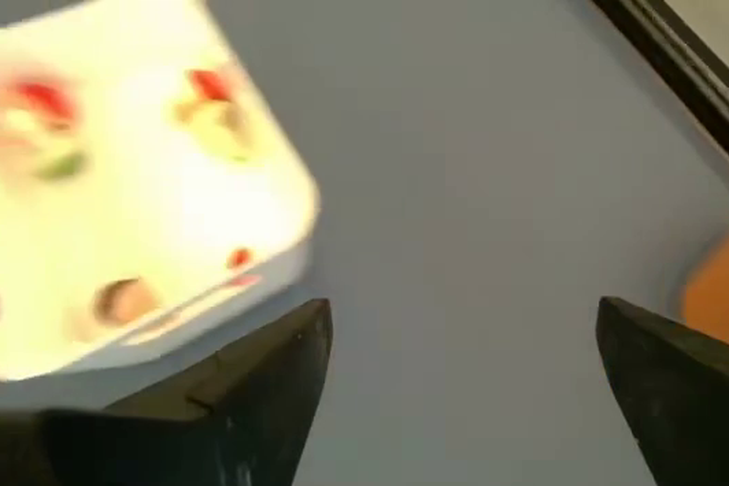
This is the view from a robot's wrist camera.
Prompt: How far does the TCP still need to travel forward to reach the level of the white tray at (147, 219)? [m]
Response: 0.153

Prompt: teleop check: sideways distance from claw to the white tray at (147, 219)? [m] Positive means right.
Response: -0.175

